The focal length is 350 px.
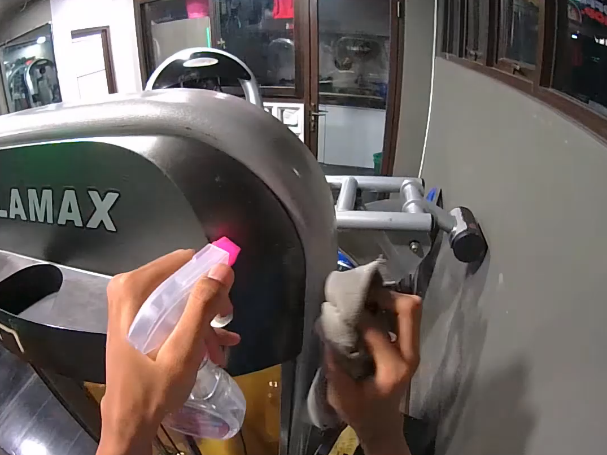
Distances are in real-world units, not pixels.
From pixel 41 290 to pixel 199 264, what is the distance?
23.8 cm

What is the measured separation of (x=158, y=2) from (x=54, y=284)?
2850 mm

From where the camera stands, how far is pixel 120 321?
0.170m

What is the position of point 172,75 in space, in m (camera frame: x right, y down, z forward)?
(-0.629, -0.765, 1.508)

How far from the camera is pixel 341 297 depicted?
0.240m

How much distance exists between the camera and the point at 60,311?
263mm

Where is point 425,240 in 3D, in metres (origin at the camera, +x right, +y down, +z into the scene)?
(0.339, 0.033, 0.922)

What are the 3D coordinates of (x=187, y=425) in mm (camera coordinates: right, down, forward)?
(-94, 166, 244)

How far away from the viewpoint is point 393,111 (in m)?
2.290

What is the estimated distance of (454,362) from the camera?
3.302 feet

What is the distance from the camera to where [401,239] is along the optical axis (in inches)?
37.57

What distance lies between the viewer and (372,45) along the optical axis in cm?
371.1

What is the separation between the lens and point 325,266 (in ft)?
0.983

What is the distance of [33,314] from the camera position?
0.257 m
